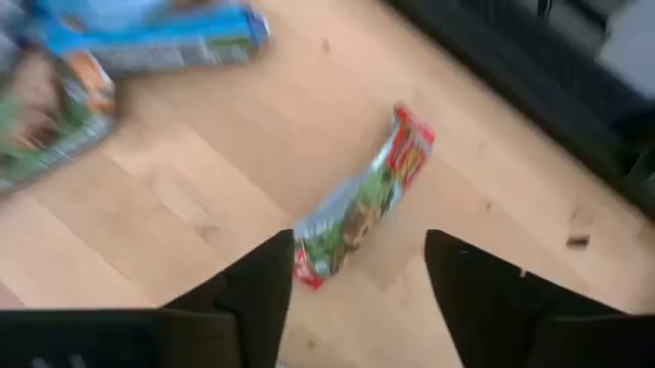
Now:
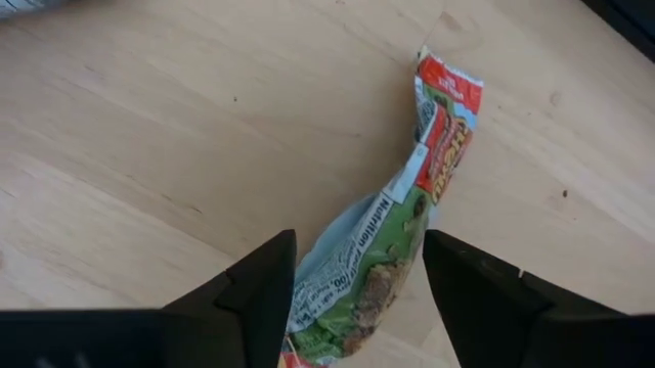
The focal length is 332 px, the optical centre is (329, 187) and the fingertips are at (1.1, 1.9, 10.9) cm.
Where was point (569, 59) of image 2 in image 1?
[491, 126]
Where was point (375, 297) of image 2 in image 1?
[354, 220]
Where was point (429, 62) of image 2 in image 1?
[403, 109]
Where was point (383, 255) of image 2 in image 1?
[362, 198]
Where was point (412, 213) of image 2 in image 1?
[382, 178]
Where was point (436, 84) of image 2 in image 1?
[406, 120]
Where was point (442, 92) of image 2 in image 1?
[409, 125]
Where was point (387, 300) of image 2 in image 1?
[362, 228]
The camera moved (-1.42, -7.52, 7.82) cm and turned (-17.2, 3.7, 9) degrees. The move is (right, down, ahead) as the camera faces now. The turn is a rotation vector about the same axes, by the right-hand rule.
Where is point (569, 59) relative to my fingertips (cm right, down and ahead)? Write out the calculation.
Same point in image 1: (491, 126)
Lens distortion: small
With the camera's turn undone = (491, 126) rotated by (17.2, -3.7, -9) degrees = (462, -9)
Parallax in x = 462 - 569 = -107 px
Pixels from centre = 462 - 329 = 133 px
Depth = (focal length * move right - pixels from centre * move ahead) / parallax = (332 * (-1.42) - 133 * 7.82) / (-107) = (-471.44 - 1040.06) / (-107) = -1511.5 / (-107) = 14.1 cm
Right of the camera: about 10.4 cm
Down from the camera: about -5.5 cm
Offset = (right, down, depth) - fingertips = (10.4, -5.5, 14.1) - (1.1, 1.9, 10.9) = (9.3, -7.4, 3.2) cm
Between the fingers? no
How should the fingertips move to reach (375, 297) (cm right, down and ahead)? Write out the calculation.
Same point in image 1: (354, 220)
Lens distortion: small
With the camera's turn undone = (354, 220) rotated by (17.2, -3.7, -9) degrees = (330, 117)
Parallax in y = 117 - 297 = -180 px
Pixels from centre = 117 - 187 = -70 px
Depth = (focal length * move down - pixels from centre * move ahead) / parallax = (332 * (-7.52) - (-70) * 7.82) / (-180) = (-2496.64 - (-547.4)) / (-180) = -1949.24 / (-180) = 10.8 cm
Right of the camera = (x - centre x) * depth / focal length = (375 - 329) * 10.8 / 332 = 1.5 cm
Down from the camera = (y - centre y) * depth / focal length = (297 - 187) * 10.8 / 332 = 3.6 cm
Offset = (right, down, depth) - fingertips = (1.5, 3.6, 10.8) - (1.1, 1.9, 10.9) = (0.4, 1.7, -0.1) cm
Between the fingers? maybe
